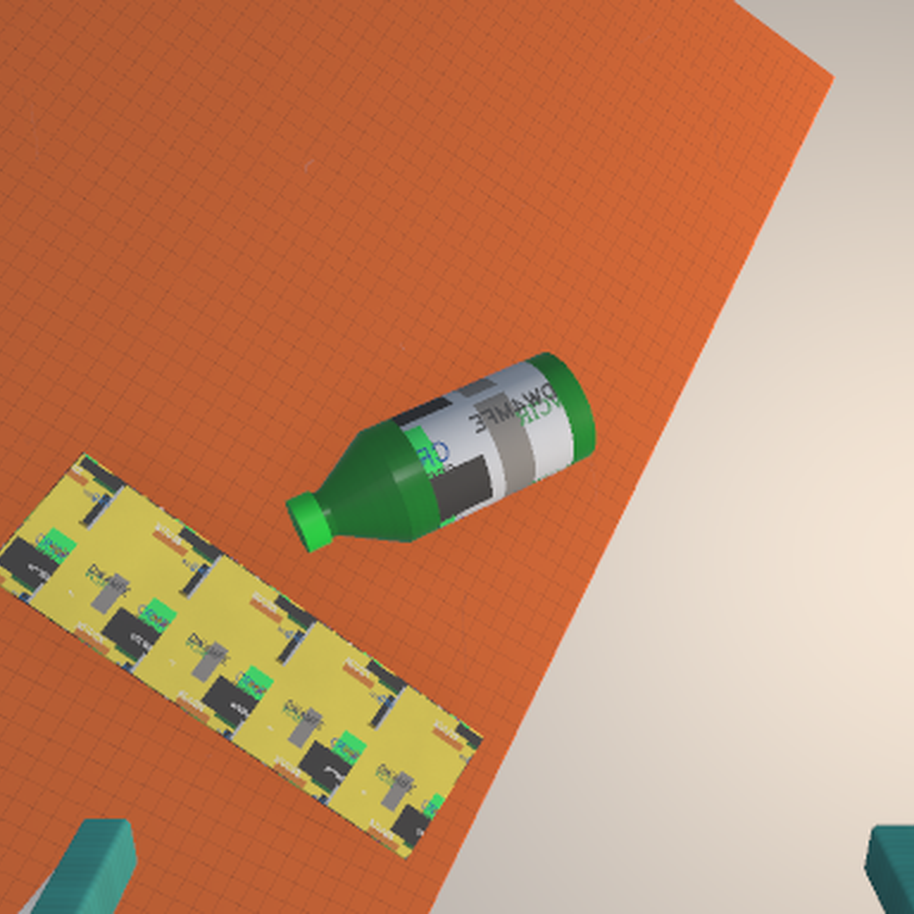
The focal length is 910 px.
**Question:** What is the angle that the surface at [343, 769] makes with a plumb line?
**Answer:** 90°

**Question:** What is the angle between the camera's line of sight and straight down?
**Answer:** 16°

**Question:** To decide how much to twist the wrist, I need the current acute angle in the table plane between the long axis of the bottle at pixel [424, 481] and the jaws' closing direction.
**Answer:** 26°

